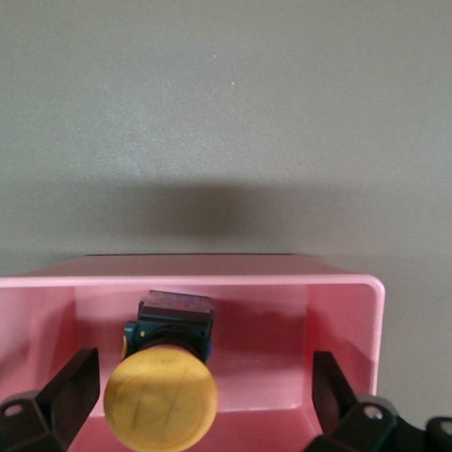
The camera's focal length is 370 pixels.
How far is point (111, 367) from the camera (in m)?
0.201
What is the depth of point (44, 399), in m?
0.114
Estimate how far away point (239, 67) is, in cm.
19.1
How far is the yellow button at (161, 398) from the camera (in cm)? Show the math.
Real size ~ 3.8 cm
Opposite edges: (104, 398), (217, 398)
Apparent size = 217 - 104 = 113 px
Depth = focal length * real size / apparent size = 370 * 3.8 / 113 = 12.4 cm
